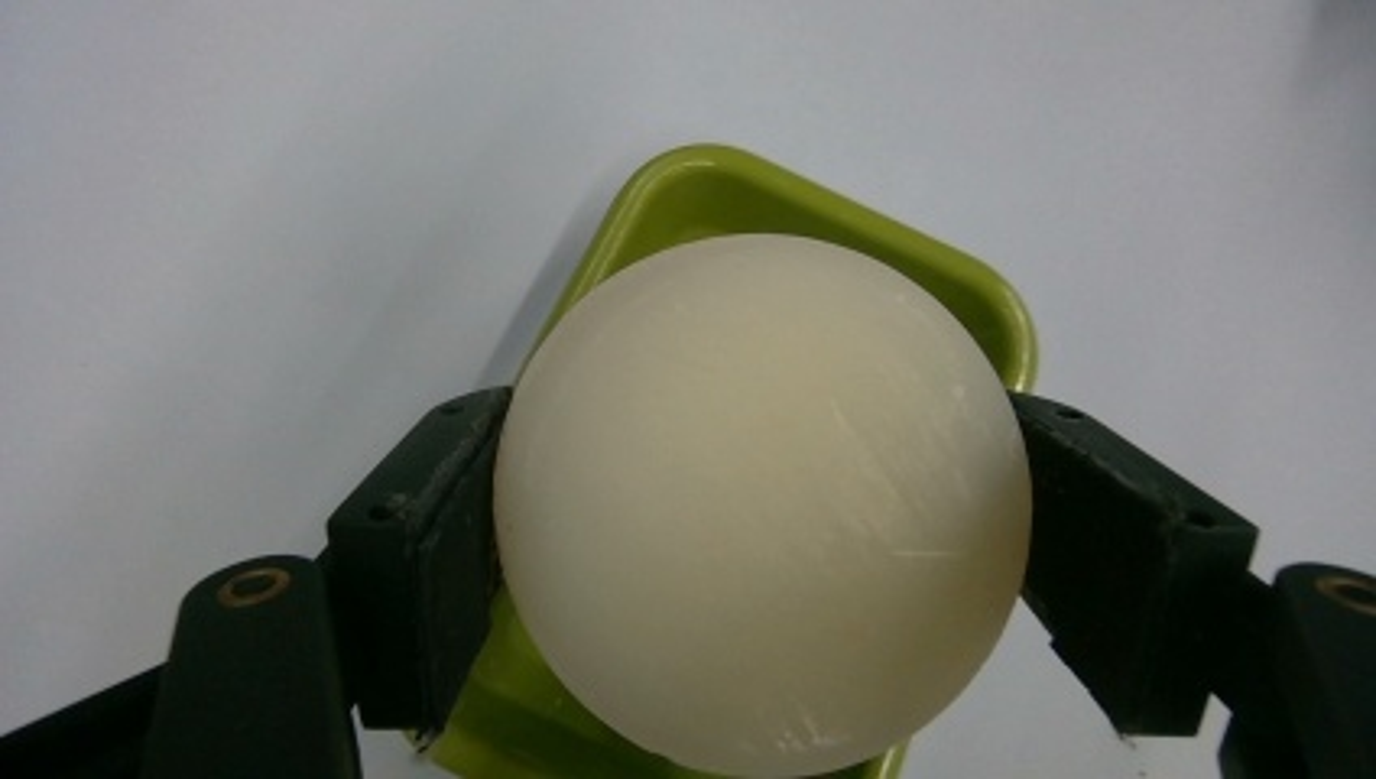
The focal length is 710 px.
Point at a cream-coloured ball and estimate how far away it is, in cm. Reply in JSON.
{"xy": [767, 491], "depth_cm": 7.5}
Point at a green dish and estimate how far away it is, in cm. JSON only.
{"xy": [705, 193], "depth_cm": 15.3}
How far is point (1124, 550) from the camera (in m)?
0.072
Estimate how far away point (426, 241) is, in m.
0.177
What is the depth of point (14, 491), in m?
0.154
